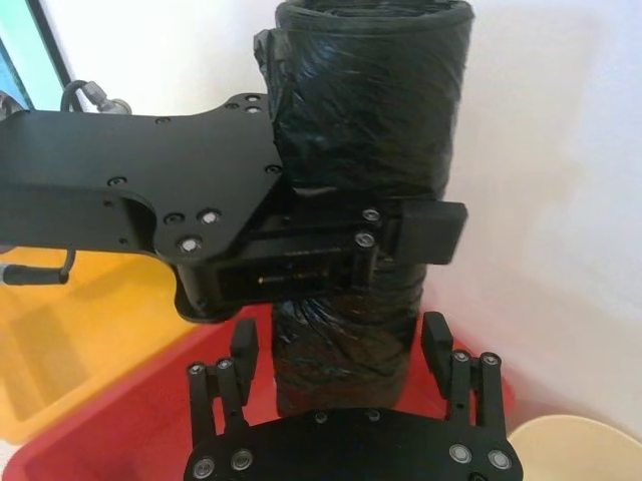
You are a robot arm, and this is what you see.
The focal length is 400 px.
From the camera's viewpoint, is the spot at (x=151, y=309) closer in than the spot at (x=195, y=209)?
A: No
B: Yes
A

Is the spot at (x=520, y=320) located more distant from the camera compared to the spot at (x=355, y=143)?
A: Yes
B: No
A

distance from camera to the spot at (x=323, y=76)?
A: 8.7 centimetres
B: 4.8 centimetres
A

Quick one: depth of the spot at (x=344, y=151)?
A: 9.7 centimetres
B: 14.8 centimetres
A

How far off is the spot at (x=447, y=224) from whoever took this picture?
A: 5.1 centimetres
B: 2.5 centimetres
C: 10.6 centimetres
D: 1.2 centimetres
C

